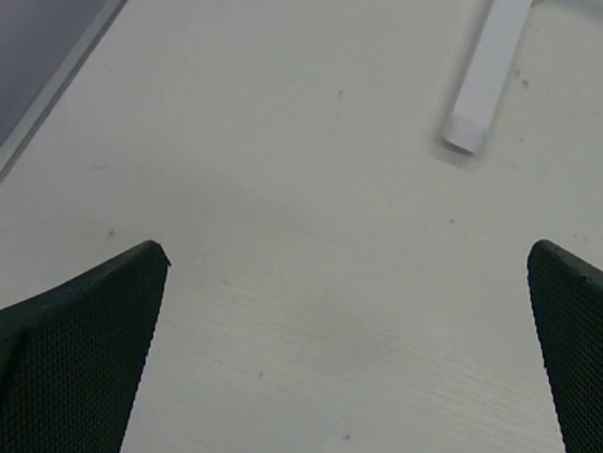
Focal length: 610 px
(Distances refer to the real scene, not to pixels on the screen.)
What is the Euclidean distance between the point at (x=340, y=304) and the point at (x=368, y=222)? Round it.
0.06 m
Compared with the point at (x=416, y=14), is the point at (x=340, y=304) closer to the camera? Write 1 for yes and 0 for no.
1
Report the point-to-point distance between the point at (x=123, y=370) and the point at (x=92, y=124). Round it.
0.33 m
